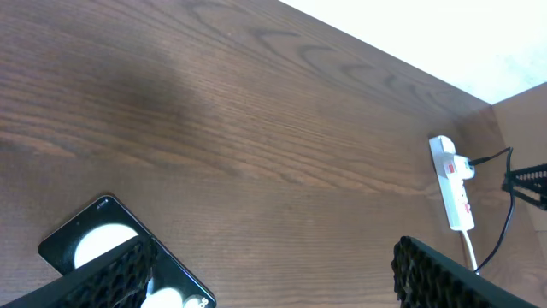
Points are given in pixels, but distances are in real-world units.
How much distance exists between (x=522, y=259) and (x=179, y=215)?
0.845 meters

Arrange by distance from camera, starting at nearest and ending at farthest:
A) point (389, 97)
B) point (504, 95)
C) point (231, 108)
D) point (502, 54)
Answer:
point (231, 108), point (389, 97), point (502, 54), point (504, 95)

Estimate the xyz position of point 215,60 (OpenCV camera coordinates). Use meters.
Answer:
(-0.087, -0.135, 0.401)

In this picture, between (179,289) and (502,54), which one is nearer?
(179,289)

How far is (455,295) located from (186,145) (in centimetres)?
31.5

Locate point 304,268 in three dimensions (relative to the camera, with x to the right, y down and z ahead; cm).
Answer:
(3.8, 15.2, 36.9)

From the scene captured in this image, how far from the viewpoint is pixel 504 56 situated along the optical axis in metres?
0.705

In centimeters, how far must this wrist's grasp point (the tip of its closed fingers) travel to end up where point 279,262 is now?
27.7

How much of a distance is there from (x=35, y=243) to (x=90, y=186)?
0.205 ft

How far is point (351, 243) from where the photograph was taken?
1.387 feet

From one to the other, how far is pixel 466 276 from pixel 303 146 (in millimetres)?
373

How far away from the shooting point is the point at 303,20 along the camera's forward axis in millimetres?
539

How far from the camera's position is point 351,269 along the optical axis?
0.407 metres

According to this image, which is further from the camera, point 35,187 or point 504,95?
point 504,95

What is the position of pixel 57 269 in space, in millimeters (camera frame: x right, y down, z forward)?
(-189, 99, 237)

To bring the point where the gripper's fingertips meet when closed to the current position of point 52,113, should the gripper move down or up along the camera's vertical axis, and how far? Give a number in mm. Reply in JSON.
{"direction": "up", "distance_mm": 75}

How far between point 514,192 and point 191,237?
24.99 inches

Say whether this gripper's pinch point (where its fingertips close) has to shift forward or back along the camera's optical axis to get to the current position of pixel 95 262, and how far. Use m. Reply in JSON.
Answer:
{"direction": "back", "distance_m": 0.024}

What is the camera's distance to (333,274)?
38.9cm

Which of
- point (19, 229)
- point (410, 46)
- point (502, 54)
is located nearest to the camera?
point (19, 229)

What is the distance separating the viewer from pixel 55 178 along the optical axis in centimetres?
26.1

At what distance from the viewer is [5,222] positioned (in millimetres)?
235

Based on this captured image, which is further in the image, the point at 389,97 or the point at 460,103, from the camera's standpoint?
the point at 460,103

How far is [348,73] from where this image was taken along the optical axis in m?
0.559

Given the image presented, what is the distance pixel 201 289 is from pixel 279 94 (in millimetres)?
294

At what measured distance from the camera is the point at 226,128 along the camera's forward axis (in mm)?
374

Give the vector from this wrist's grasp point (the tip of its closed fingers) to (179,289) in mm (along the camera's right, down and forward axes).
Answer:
(-98, 104, 186)
